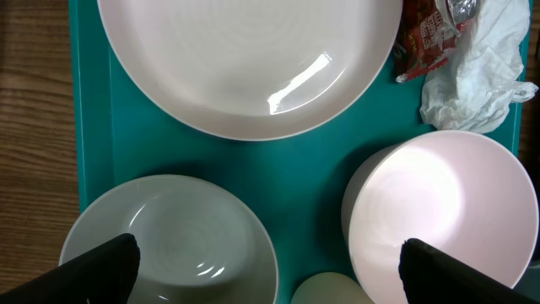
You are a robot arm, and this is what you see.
(1) The grey-white bowl at x=173, y=245 to the soft crumpled napkin at x=477, y=72, how far, in centimetres?
Solution: It's about 22.8 centimeters.
(2) Please identify which of the teal tray at x=84, y=127 and the pale pink bowl at x=434, y=210 is nearest the camera.
Solution: Looks like the teal tray.
(3) Say the depth of the flat white plate at x=249, y=58. Measure in centimetres.
Solution: 18.6 centimeters, roughly.
(4) Checking: how far is the soft crumpled napkin at x=477, y=72 from my camera right now, in centimetres?
Solution: Maybe 16.7 centimeters.
